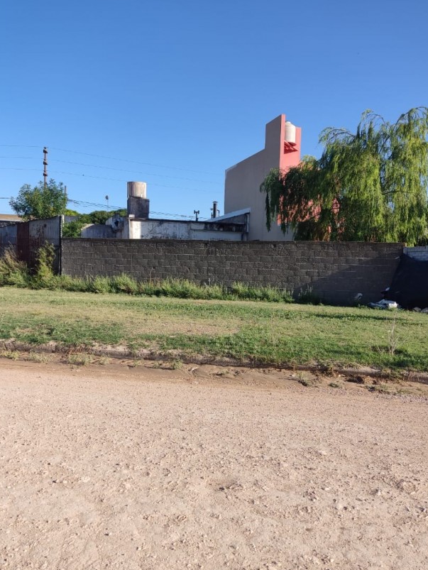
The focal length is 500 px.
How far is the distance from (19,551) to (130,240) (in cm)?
1513

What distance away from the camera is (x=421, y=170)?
1951cm

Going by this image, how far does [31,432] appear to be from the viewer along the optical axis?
13.3 feet

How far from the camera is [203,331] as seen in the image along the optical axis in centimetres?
868

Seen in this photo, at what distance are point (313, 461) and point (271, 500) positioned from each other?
72cm

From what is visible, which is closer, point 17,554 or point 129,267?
point 17,554

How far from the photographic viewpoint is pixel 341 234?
19734mm

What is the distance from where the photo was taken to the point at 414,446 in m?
4.01

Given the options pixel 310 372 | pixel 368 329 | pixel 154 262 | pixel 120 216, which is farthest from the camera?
pixel 120 216

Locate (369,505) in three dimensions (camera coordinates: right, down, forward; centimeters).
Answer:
(95, 134, 298)

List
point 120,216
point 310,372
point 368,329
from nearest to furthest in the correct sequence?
point 310,372, point 368,329, point 120,216

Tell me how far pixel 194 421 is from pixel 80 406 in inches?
46.9

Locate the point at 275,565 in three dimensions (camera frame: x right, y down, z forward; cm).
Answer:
(30, 137, 240)

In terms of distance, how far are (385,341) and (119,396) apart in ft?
15.7

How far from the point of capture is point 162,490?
310 cm

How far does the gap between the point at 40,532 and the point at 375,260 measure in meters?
14.3

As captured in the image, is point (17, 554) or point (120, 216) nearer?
point (17, 554)

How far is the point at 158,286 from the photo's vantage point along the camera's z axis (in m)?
16.6

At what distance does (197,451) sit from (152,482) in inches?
23.7

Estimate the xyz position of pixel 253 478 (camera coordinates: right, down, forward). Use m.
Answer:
(0.27, 1.30, 3.30)

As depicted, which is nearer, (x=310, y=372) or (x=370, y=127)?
(x=310, y=372)

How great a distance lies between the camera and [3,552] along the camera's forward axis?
8.08ft

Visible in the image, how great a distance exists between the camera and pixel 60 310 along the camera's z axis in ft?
36.1
